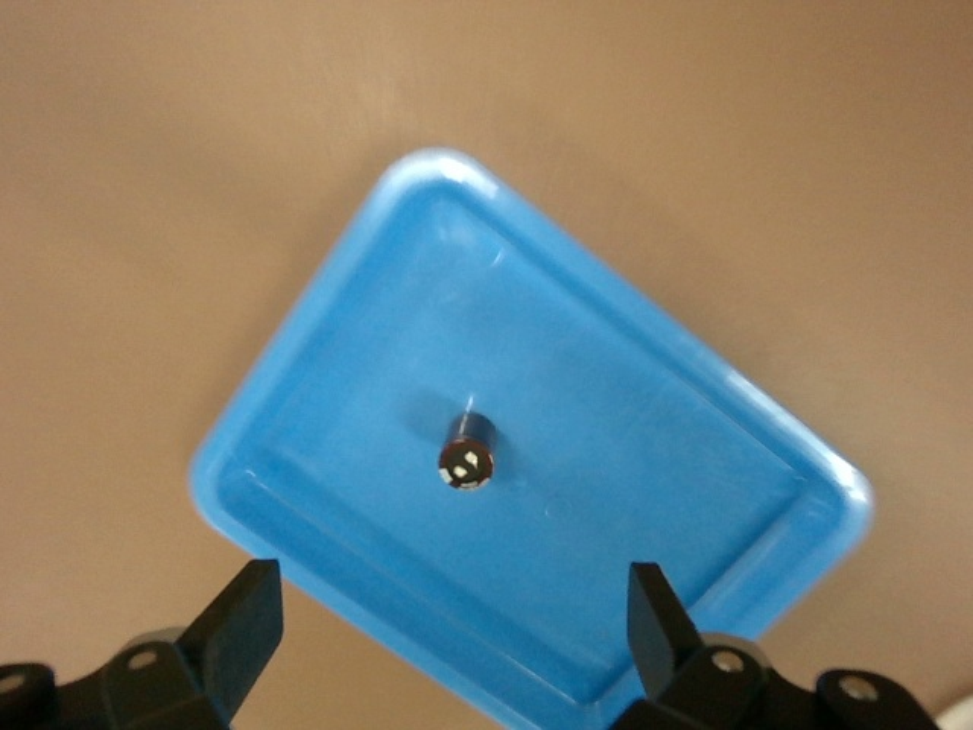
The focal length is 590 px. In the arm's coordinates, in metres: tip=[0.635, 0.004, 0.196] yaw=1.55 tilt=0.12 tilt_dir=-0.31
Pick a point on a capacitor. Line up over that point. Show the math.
Capacitor: at (464, 460)
Spot straight below the gripper: (485, 408)
Error right in the image ≈ -0.010 m
Error up in the image ≈ -0.015 m
Image right, in the arm's axes = (cos(yaw), sin(yaw)) = (cos(1.55), sin(1.55)) = (0.021, 1.000)
Image up, in the arm's axes = (-sin(yaw), cos(yaw)) = (-1.000, 0.021)
Move = error right × image right + error up × image up = -0.010 × (0.021, 1.000) + (-0.015) × (-1.000, 0.021) = (0.015, -0.010) m
Goal = tip + move = (0.635, 0.004) + (0.015, -0.010) = (0.650, -0.006) m
Distance to move = √(0.015² + (-0.010)²) = 0.018 m
Already lined up (within 0.02 m)? 0.018 < 0.02, so yes
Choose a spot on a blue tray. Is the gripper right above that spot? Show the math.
Blue tray: at (453, 303)
Spot straight below the gripper: (485, 408)
Error right in the image ≈ -0.017 m
Error up in the image ≈ 0.064 m
Image right, in the arm's axes = (cos(yaw), sin(yaw)) = (cos(1.55), sin(1.55)) = (0.021, 1.000)
Image up, in the arm's axes = (-sin(yaw), cos(yaw)) = (-1.000, 0.021)
Move = error right × image right + error up × image up = -0.017 × (0.021, 1.000) + 0.064 × (-1.000, 0.021) = (-0.064, -0.016) m
Goal = tip + move = (0.635, 0.004) + (-0.064, -0.016) = (0.571, -0.012) m
Distance to move = √((-0.064)² + (-0.016)²) = 0.066 m
Lined up (within 0.02 m)? 0.066 ≥ 0.02, so no
